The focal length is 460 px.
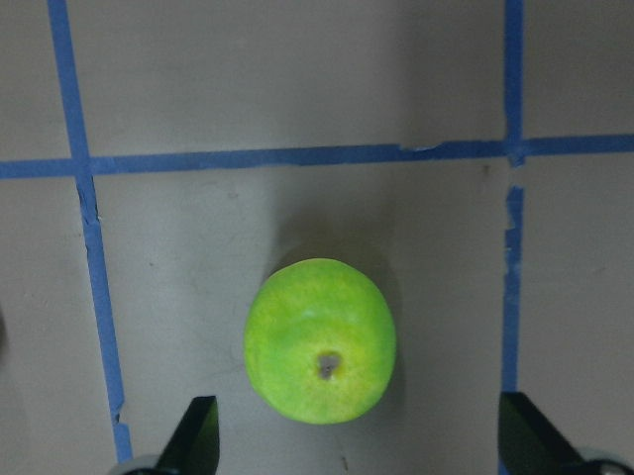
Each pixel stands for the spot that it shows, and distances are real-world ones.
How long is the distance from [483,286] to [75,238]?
0.235m

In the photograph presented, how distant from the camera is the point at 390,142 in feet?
0.820

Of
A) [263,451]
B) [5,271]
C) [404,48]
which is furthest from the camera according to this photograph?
[263,451]

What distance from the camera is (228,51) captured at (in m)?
0.240

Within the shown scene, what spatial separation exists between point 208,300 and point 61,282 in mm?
85

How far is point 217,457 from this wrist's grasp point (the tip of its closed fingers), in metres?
0.049

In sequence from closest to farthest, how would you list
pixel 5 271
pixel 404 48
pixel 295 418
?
pixel 295 418 < pixel 404 48 < pixel 5 271

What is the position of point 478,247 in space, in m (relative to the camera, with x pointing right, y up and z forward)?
(0.091, -0.005, 0.263)

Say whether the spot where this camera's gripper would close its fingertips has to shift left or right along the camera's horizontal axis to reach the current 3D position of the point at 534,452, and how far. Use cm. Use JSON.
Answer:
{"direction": "right", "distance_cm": 4.4}

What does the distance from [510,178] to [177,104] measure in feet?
0.609

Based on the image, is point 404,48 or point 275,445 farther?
point 275,445

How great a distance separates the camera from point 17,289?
0.872 ft

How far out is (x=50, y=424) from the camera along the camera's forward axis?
284 mm

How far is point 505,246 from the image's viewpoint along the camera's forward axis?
263 millimetres

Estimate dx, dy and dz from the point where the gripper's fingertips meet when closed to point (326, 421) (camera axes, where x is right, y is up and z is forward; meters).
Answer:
(-0.009, -0.026, 0.050)

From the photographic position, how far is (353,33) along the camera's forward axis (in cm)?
23.9

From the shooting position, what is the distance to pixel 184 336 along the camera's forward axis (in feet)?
0.896

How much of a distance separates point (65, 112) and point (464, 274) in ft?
0.779

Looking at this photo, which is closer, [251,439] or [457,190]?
[457,190]

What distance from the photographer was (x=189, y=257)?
0.263 metres

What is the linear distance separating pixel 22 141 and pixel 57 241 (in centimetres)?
5.8

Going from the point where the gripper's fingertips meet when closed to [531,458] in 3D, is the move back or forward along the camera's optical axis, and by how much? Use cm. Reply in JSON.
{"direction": "back", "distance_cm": 3.8}

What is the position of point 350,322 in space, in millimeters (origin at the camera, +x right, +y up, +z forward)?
(14, -37, 203)

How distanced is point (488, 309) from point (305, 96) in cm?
16.1

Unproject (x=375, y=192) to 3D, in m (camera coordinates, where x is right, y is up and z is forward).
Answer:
(0.031, 0.026, 0.256)

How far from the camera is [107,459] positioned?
28.9 centimetres
